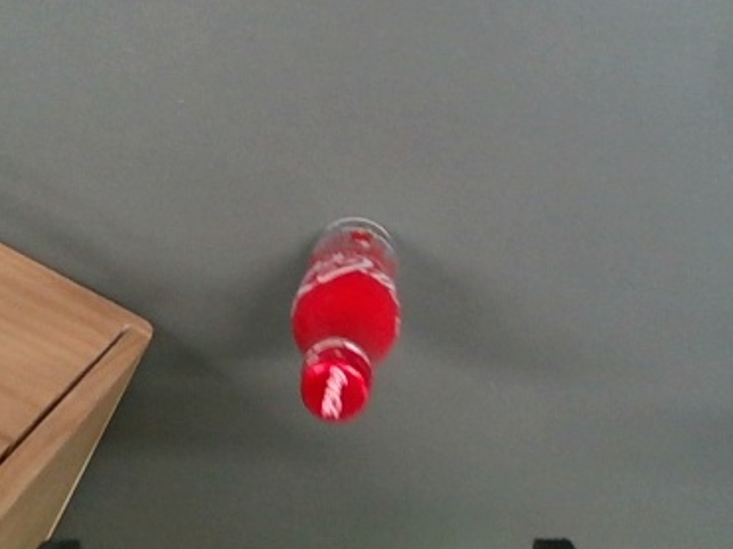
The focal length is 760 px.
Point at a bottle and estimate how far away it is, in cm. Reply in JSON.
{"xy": [344, 316], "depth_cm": 34.0}
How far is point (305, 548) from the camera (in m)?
0.54
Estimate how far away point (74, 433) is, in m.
0.36
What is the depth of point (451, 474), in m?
0.52
